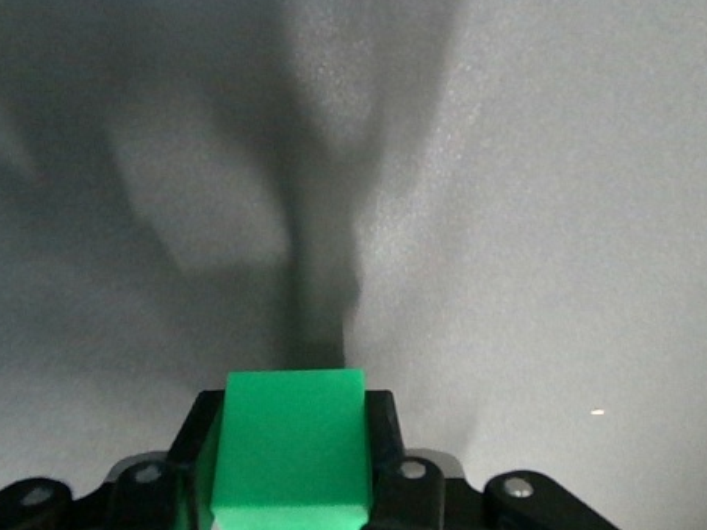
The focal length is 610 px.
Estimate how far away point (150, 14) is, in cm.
11.4
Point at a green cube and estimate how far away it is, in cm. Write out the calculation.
Location: (293, 472)
Opposite edges: (218, 468), (368, 464)
Span in the image = √((368 − 218)² + (468 − 464)²) = 150 px
Physical span ≈ 3.2 cm
Depth = focal length × physical span ÷ span in the image = 610 × 3.2 ÷ 150 = 13.0 cm
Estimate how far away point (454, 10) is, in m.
0.12
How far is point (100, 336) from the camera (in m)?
0.17
